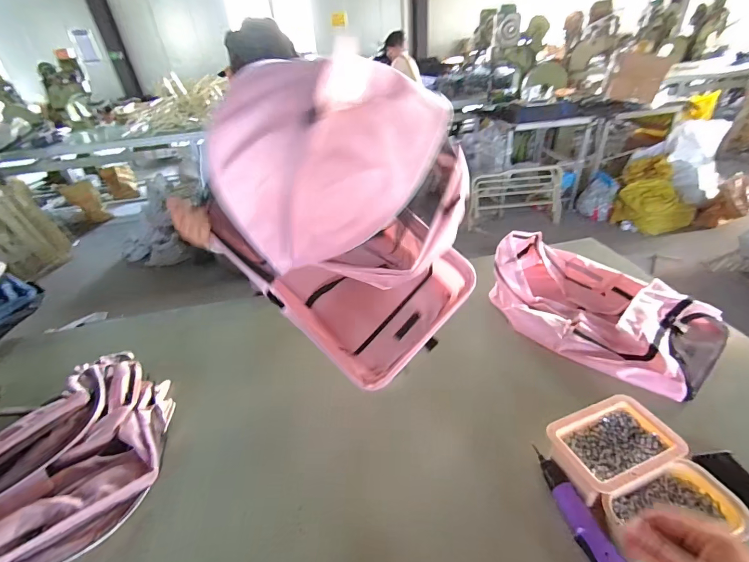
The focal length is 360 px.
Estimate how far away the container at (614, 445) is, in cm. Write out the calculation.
Opposite edges: (562, 470), (659, 419)
True size ~ 20.7 cm
Size in the image = sqrt((659 - 562)**2 + (470 - 419)**2) = 110 px
Depth = focal length * true size / size in the image = 360 * 20.7 / 110 = 67.7 cm
